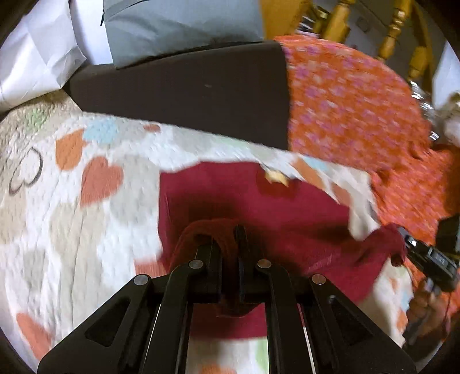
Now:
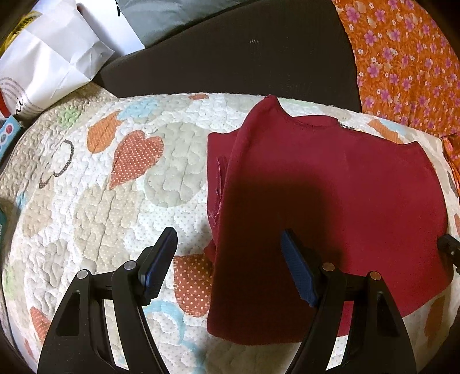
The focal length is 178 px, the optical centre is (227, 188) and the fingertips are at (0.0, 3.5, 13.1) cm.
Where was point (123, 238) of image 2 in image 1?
[96, 249]
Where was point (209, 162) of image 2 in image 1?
[159, 196]
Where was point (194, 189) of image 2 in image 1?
[147, 214]
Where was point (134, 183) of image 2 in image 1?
[101, 204]
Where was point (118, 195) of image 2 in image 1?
[88, 213]
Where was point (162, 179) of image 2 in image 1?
[123, 203]
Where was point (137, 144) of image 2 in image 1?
[102, 170]
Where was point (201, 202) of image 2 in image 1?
[153, 225]
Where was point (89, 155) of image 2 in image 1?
[58, 171]
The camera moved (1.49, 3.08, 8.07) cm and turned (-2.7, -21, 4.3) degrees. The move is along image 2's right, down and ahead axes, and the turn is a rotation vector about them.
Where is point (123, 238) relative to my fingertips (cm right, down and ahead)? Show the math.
Match in image 1: (96, 249)
Lens distortion: too large to triangulate
Depth ≈ 16.3 cm
Right of the camera ≈ -11.2 cm
Down from the camera ≈ 5.5 cm
Offset = (right, down, depth) - fingertips = (-11.2, 5.5, 16.3) - (0.0, 3.5, 13.1) = (-11.2, 2.0, 3.2) cm
Between the fingers? no
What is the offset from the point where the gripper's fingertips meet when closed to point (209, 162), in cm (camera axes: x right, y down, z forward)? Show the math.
Match in image 1: (159, 196)
Lens distortion: small
Corrected for the turn = (159, 196) rotated by (2.7, 21, -4.3) degrees = (228, 190)
Parallax in y = 190 - 162 = 28 px
Pixels from centre = 190 - 188 = 2 px
Depth = (focal length * move down - pixels from centre * move ahead) / parallax = (178 * 3.08 - 2 * 8.07) / 28 = (548.24 - 16.14) / 28 = 532.1 / 28 = 19.0 cm
Right of the camera = (x - centre x) * depth / focal length = (209 - 227) * 19.0 / 178 = -1.9 cm
Down from the camera = (y - centre y) * depth / focal length = (162 - 188) * 19.0 / 178 = -2.8 cm
Offset = (right, down, depth) - fingertips = (-1.9, -2.8, 19.0) - (0.0, 3.5, 13.1) = (-1.9, -6.3, 5.9) cm
Between the fingers? no
